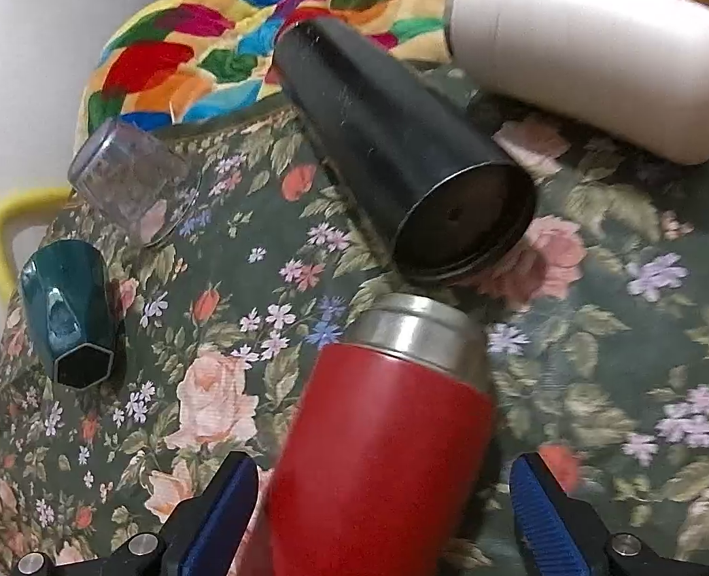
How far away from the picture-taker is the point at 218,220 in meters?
0.256

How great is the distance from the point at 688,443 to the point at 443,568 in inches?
4.04

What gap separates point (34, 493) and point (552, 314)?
0.371 metres

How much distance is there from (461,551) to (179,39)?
82.2 centimetres

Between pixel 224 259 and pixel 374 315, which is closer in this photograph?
pixel 374 315

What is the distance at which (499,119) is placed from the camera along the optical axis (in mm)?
209

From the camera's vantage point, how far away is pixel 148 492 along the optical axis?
7.26 inches

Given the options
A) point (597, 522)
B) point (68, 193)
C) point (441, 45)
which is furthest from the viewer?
point (68, 193)

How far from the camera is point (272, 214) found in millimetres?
237

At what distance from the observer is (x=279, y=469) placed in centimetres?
11.3

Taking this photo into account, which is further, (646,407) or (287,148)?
(287,148)

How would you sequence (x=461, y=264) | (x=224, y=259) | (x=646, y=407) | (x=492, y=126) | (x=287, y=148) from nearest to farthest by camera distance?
1. (x=646, y=407)
2. (x=461, y=264)
3. (x=492, y=126)
4. (x=224, y=259)
5. (x=287, y=148)

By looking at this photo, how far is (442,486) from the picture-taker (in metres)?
0.101

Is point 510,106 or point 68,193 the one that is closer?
point 510,106

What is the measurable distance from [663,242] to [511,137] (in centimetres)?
9.3

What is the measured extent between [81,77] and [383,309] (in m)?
1.898

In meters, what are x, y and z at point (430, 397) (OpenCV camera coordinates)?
(0.019, 0.028, 0.104)

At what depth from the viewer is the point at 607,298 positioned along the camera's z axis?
14.6 centimetres

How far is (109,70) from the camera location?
602 mm

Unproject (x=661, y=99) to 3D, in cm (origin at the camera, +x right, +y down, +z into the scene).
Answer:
(11.9, -8.2, 12.3)

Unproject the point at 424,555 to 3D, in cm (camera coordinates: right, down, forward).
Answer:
(1.9, 7.2, 9.6)

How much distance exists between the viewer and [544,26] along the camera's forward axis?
0.144m

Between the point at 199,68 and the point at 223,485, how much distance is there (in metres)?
0.687
